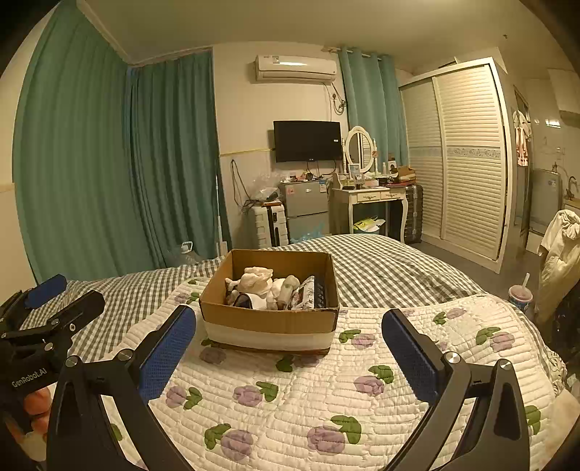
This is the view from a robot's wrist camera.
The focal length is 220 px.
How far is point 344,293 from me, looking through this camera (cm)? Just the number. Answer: 51
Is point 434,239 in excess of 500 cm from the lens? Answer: no
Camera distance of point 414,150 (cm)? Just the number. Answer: 231
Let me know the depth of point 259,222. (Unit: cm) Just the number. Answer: 184
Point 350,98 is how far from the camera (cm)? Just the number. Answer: 209
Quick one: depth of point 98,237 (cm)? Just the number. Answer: 113
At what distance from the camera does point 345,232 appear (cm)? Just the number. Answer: 220
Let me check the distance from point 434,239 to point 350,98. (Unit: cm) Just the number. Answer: 190
